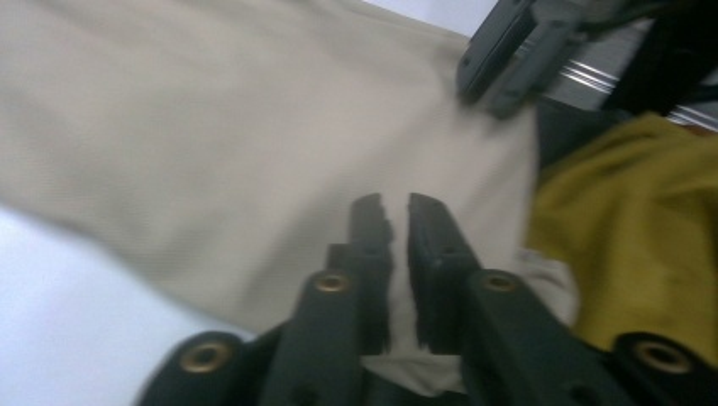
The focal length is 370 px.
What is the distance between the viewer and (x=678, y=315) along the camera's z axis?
151 mm

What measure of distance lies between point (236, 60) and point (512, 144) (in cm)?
11.8

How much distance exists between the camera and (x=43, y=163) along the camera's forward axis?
106 millimetres

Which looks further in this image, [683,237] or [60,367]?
[683,237]

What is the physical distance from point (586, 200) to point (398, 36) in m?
0.122

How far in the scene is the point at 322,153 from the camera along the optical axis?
0.128m

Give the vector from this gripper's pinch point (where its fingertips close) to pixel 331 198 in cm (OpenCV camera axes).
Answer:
(-1.8, -0.9, 0.3)

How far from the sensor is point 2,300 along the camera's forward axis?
11.2 cm

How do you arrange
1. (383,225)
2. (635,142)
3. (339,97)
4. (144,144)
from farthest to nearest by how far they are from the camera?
(635,142) → (339,97) → (144,144) → (383,225)

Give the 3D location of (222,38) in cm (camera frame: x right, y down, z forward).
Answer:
(-5.8, -7.1, 15.6)

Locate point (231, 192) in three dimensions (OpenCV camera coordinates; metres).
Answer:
(-0.040, -0.004, 0.114)

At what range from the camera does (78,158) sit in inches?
4.26

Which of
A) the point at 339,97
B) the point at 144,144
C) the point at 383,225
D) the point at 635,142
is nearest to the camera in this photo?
the point at 383,225

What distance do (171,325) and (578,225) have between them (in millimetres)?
174

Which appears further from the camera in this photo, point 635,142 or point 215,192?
point 635,142

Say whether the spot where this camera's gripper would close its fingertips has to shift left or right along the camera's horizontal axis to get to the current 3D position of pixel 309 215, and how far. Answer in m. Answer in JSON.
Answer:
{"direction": "left", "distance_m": 0.025}

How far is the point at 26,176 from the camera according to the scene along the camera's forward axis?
0.341 ft

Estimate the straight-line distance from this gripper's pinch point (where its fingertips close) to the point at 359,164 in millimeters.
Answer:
26

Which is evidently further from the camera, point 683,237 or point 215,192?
point 683,237

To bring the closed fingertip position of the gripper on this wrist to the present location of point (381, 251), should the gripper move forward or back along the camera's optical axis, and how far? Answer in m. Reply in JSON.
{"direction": "back", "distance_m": 0.029}

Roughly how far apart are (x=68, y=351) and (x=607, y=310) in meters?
0.194

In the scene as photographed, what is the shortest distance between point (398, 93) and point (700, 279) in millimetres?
153

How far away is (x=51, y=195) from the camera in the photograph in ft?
0.337

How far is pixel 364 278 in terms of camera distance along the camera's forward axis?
0.078m

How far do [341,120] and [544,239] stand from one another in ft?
0.368

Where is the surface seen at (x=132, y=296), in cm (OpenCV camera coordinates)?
(-7.0, 2.9, 11.2)

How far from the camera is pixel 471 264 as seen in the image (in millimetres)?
74
